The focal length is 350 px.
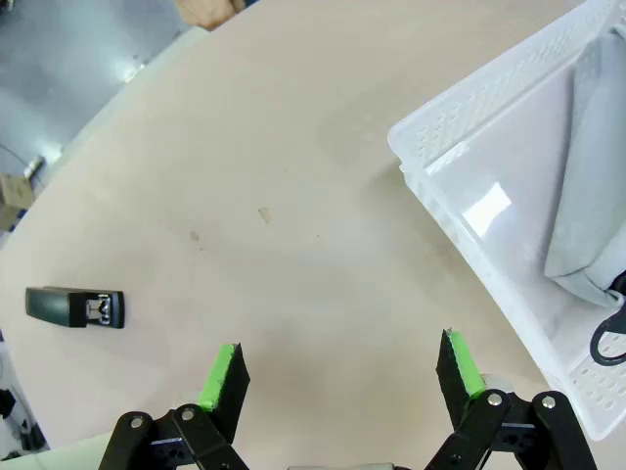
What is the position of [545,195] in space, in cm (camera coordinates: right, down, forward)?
(16.7, -4.2, 22.3)

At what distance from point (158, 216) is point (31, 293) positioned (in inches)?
5.91

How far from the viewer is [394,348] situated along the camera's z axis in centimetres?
23.6

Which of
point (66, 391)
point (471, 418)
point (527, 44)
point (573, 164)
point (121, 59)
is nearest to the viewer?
point (471, 418)

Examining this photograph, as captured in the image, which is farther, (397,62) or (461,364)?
(397,62)

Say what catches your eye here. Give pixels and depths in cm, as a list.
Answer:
- stapler (75, 306): 22.7 cm

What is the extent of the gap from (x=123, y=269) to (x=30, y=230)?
165 millimetres

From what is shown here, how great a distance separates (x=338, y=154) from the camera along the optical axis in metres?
0.25

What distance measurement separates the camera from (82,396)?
27.7 centimetres

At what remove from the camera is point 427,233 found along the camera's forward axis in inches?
9.38

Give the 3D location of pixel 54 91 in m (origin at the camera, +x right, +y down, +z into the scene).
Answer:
(-1.398, -0.844, 1.345)

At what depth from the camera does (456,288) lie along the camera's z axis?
232 mm

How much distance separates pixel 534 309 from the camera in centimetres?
21.9

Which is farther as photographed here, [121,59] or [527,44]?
[121,59]

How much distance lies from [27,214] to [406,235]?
1.339ft

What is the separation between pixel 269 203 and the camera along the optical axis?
0.853 ft

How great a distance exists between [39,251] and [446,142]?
0.41 metres

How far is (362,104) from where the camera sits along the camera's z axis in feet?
0.84
